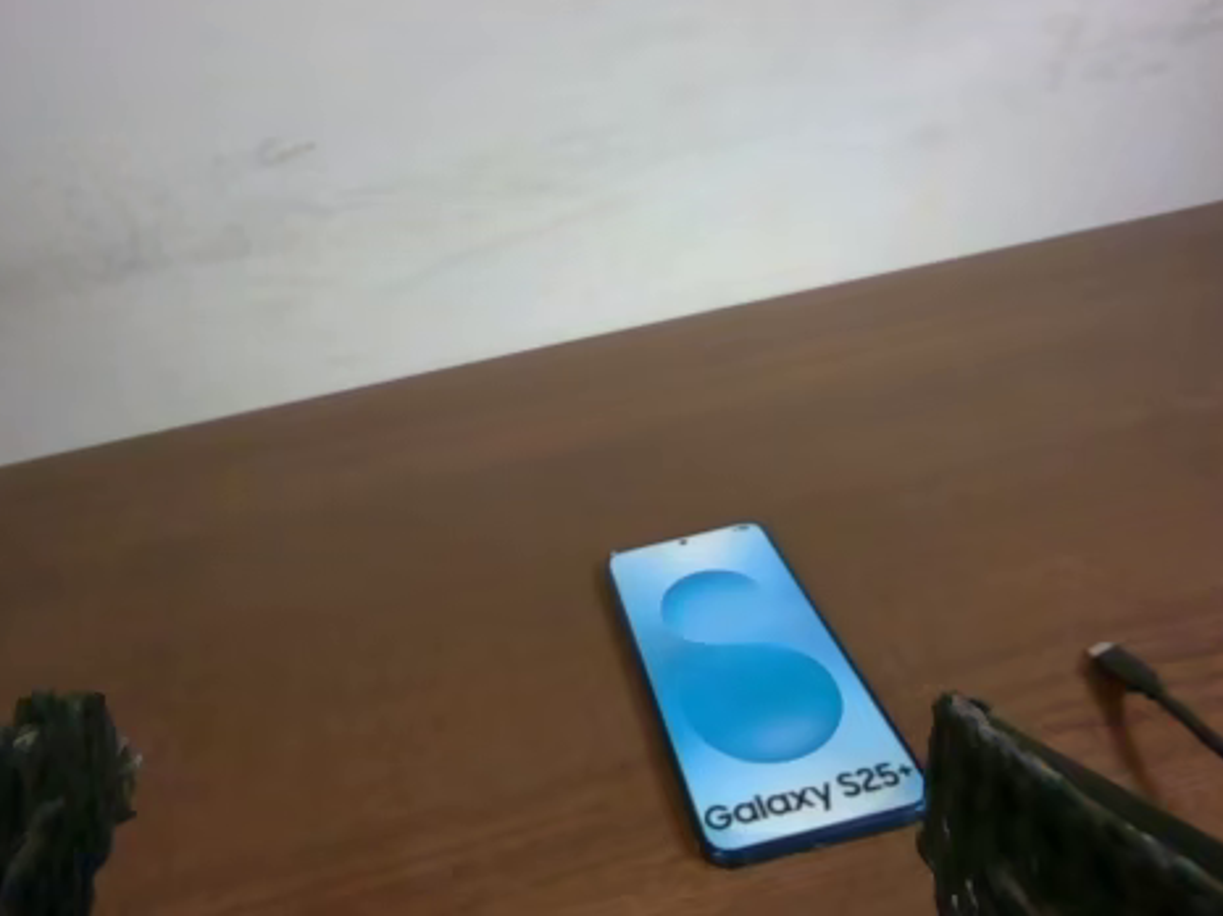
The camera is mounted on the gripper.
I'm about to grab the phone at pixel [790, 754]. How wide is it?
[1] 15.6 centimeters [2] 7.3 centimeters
2
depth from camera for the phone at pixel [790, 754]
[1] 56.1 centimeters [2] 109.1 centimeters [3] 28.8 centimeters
3
